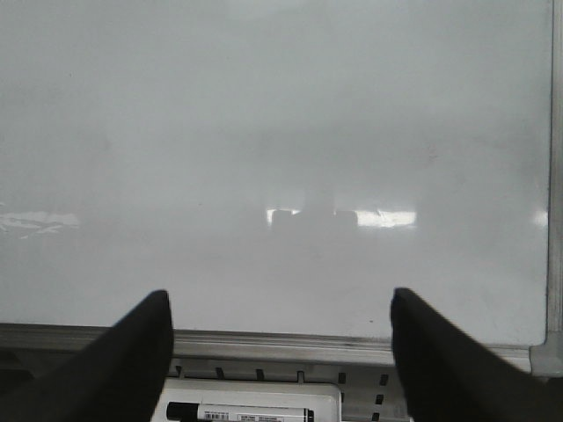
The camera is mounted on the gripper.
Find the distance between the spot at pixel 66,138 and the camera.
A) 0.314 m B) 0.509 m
A
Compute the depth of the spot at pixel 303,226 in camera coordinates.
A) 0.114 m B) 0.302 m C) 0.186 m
B
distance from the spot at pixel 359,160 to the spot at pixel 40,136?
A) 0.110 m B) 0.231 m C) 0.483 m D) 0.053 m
B
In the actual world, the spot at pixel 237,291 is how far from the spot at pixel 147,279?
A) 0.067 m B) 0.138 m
A
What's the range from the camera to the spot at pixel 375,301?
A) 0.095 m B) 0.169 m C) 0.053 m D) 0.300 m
D
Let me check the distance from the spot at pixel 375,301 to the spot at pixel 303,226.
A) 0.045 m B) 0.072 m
B
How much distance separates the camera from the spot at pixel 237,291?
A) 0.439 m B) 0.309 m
B
